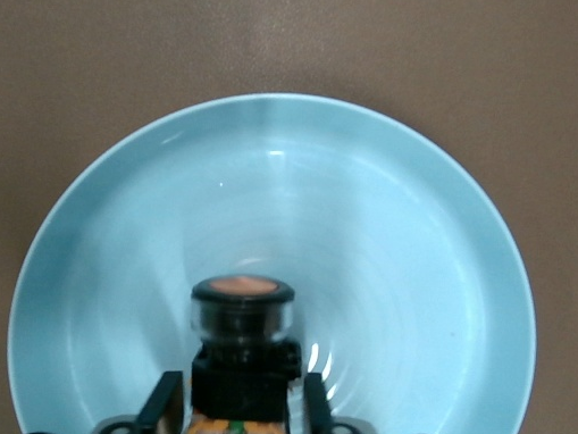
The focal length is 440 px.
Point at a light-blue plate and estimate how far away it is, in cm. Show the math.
Pixel: (317, 194)
Opposite edges: (26, 258), (531, 295)
Apparent span = √((531 − 26)² + (295 − 258)²) = 506 px
Actual span ≈ 17.2 cm
Distance from the camera = focal length × actual span ÷ apparent span = 440 × 17.2 ÷ 506 = 15.0 cm
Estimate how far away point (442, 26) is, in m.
0.158
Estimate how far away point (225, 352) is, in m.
0.147
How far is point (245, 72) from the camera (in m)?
0.158
